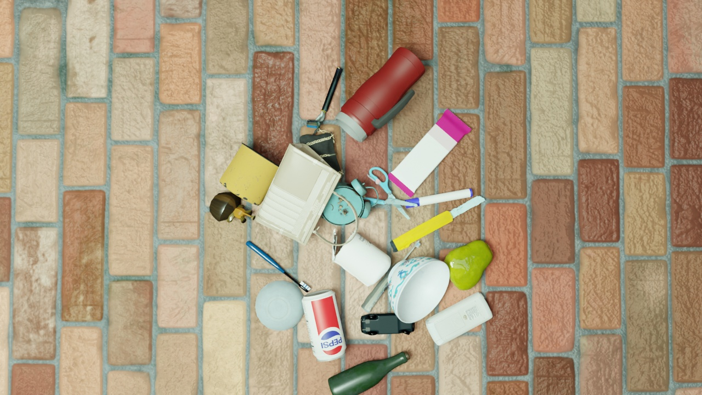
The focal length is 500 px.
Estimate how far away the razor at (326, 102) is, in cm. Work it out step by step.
Opposite edges: (343, 69), (310, 127)
Physical size parallel to the image plane ≈ 14.2 cm
Apparent size = √((343 − 310)² + (127 − 69)²) = 67 px
Distance from the camera = focal length × physical size / apparent size = 500 × 14.2 / 67 = 106.0 cm
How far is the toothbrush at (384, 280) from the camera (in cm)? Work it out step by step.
Opposite edges: (418, 240), (364, 311)
Physical size parallel to the image plane ≈ 18.8 cm
Apparent size = √((418 − 364)² + (311 − 240)²) = 89 px
Distance from the camera = focal length × physical size / apparent size = 500 × 18.8 / 89 = 105.6 cm
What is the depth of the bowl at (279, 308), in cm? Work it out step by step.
Opposite edges: (279, 280), (279, 330)
Physical size parallel to the image plane ≈ 10.4 cm
Apparent size = 330 − 280 = 50 px
Distance from the camera = focal length × physical size / apparent size = 500 × 10.4 / 50 = 104.0 cm
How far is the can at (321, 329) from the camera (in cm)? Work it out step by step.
Opposite edges: (317, 291), (332, 360)
Physical size parallel to the image plane ≈ 14.5 cm
Apparent size = √((332 − 317)² + (360 − 291)²) = 71 px
Distance from the camera = focal length × physical size / apparent size = 500 × 14.5 / 71 = 102.1 cm
